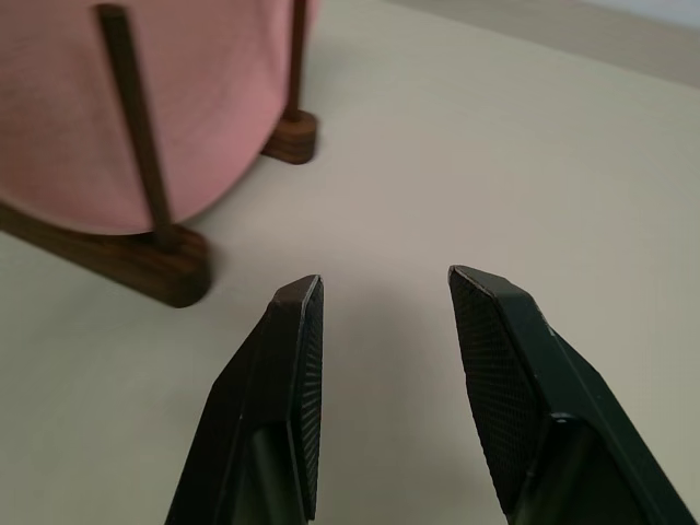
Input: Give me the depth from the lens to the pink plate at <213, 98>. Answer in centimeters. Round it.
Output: Maybe 18 centimeters.
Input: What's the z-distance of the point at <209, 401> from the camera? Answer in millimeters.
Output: The camera is 64 millimeters from the point at <209, 401>.
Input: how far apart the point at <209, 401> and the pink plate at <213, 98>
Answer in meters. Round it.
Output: It's about 0.15 meters.
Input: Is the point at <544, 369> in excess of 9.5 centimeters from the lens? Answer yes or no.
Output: no
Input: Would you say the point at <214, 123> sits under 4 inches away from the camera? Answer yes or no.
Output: no
